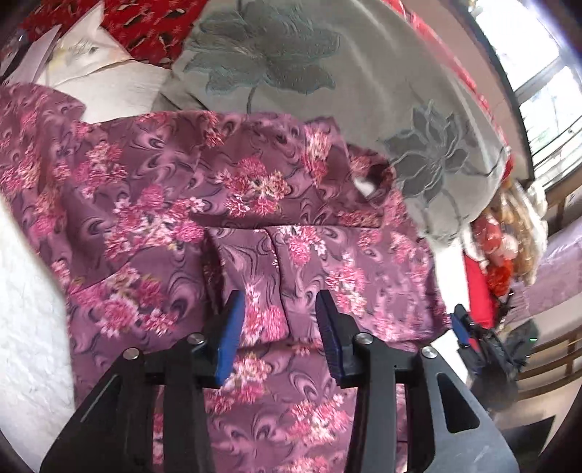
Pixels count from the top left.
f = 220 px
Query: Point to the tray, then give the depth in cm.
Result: no tray in this image
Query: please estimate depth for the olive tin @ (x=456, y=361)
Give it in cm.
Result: no olive tin in view
Query: Compute the depth of the spot at pixel (x=339, y=161) in camera coordinates. Give it in cm.
Result: 21.3
Query: Of the two, the floral garment @ (x=189, y=203) and the spot at pixel (x=450, y=153), which is closest to the camera?
Result: floral garment @ (x=189, y=203)
